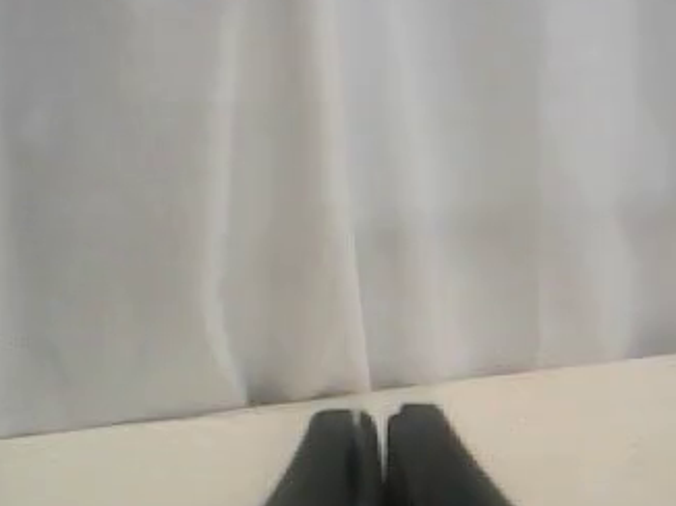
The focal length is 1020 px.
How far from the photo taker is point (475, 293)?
2.344 ft

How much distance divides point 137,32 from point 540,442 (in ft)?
1.172

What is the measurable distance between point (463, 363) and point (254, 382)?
0.150m

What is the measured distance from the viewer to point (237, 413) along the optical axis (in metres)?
0.715

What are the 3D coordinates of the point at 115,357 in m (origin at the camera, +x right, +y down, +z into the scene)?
(-0.152, 0.072, 0.706)

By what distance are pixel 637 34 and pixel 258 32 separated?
0.249 m

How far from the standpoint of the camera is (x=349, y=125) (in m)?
0.669

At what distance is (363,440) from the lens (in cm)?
10.5

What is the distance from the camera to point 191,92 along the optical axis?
2.143 feet

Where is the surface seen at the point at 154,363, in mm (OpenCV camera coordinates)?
(-126, 76, 709)

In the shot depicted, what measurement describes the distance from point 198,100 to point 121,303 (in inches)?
5.84

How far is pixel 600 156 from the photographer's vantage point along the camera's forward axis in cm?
69.3

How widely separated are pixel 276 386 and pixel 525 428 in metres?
0.179

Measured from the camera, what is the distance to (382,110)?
0.670 m

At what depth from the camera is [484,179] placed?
2.268 feet

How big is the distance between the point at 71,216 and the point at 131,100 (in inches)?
3.43

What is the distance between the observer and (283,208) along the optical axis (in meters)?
0.679

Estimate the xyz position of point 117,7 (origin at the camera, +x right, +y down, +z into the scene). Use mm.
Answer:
(-136, -151, 636)
